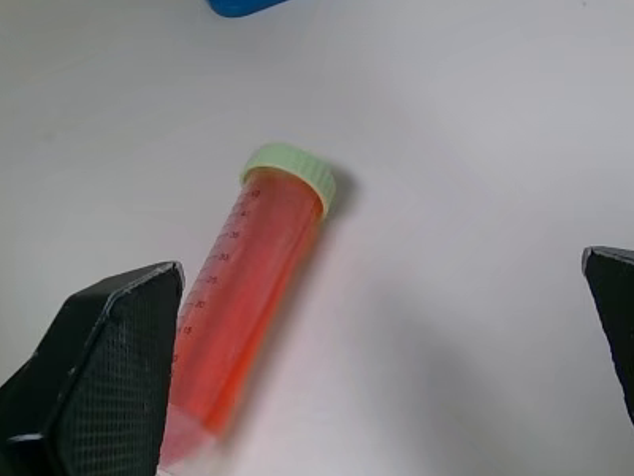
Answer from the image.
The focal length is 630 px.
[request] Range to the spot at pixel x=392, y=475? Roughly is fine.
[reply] about 0.17 m
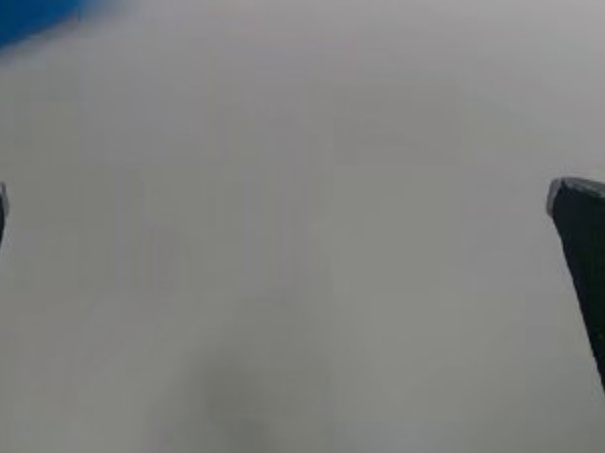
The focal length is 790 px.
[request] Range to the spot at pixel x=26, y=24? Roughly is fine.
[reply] about 0.19 m
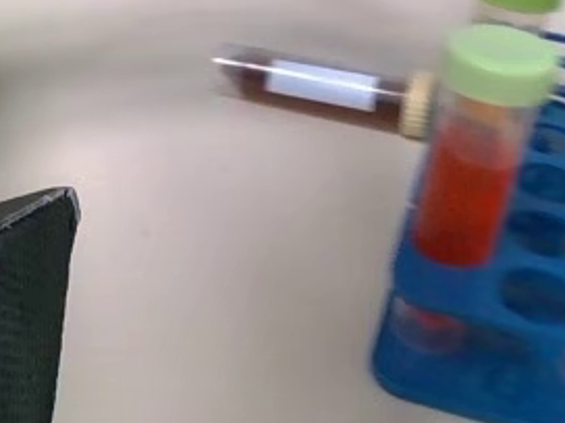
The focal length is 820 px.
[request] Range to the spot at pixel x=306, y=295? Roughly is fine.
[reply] about 0.31 m
